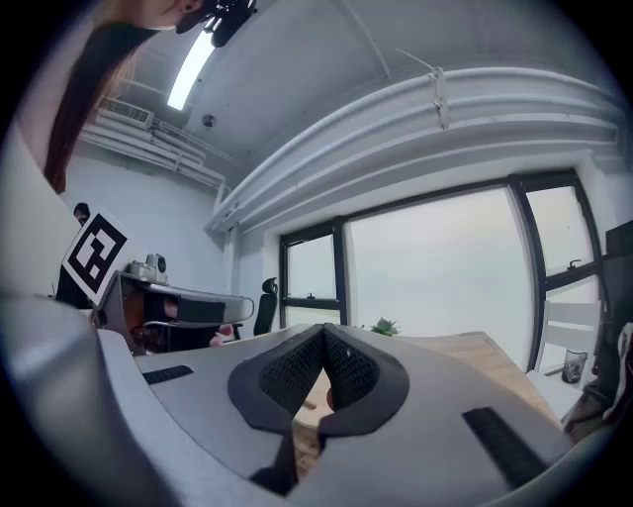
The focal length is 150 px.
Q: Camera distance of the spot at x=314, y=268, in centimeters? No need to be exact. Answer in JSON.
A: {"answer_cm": 169}
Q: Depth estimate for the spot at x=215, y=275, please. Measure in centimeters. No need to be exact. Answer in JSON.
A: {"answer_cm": 201}
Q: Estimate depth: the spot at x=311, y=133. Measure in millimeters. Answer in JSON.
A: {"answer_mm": 792}
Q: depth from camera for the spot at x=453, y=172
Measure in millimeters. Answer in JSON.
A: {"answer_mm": 784}
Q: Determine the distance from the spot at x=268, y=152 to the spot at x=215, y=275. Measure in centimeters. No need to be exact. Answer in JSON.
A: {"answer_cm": 203}
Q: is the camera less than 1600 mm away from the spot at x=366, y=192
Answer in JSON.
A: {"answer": true}
